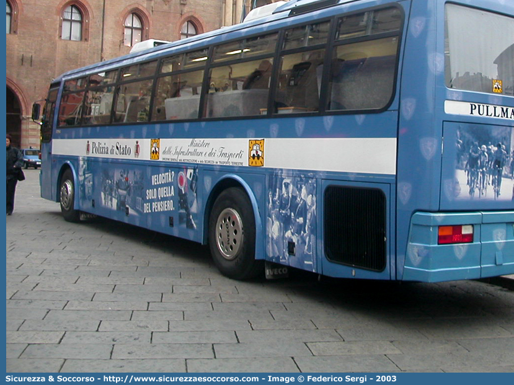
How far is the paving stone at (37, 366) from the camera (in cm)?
463.7
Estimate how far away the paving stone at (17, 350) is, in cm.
500.4
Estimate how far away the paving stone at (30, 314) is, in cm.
611.3
